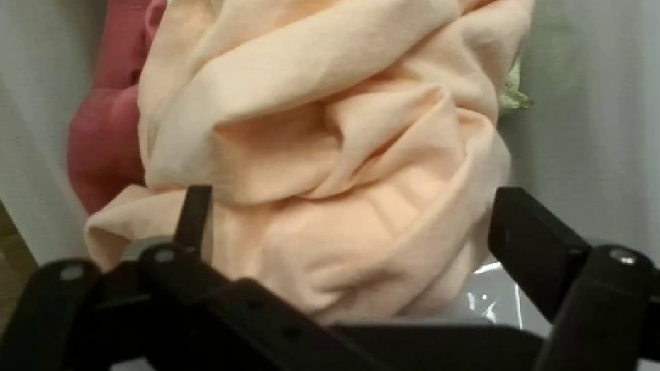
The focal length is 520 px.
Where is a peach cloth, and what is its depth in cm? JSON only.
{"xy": [334, 51], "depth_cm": 15.8}
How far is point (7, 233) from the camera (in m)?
0.36
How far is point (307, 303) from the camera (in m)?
0.16
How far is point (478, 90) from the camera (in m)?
0.18
